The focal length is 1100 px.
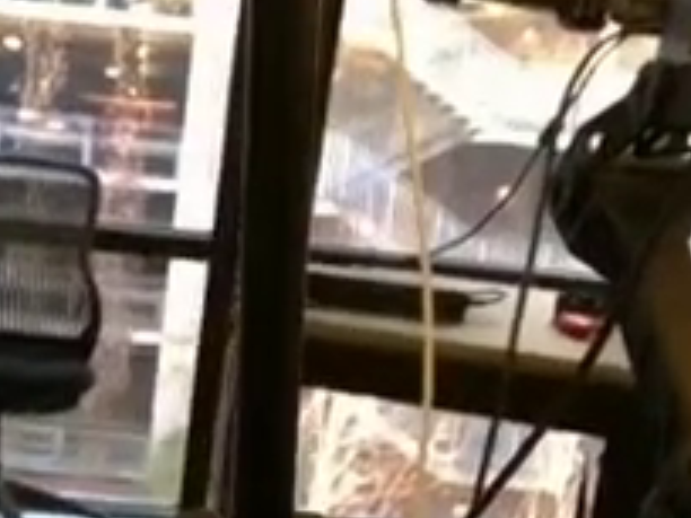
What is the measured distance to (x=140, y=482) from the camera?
123.69 inches

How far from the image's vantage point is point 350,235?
305.7cm

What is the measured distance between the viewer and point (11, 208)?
287.2 cm

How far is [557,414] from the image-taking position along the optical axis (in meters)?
0.918

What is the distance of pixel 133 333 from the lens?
3.107 m

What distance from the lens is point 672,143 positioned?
66.8 centimetres

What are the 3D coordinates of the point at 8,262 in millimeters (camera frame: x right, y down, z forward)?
(-902, 5, 2845)

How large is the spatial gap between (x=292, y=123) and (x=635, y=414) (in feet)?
2.840

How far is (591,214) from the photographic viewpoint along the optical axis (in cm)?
67.9

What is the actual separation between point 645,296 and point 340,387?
14.66 inches

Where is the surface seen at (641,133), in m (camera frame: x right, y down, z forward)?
(0.160, -0.068, 0.662)

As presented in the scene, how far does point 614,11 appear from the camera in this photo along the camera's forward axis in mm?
1150

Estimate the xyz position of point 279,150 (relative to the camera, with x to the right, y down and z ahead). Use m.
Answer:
(-0.006, -0.009, 0.091)

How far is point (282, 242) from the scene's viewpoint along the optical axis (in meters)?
0.092
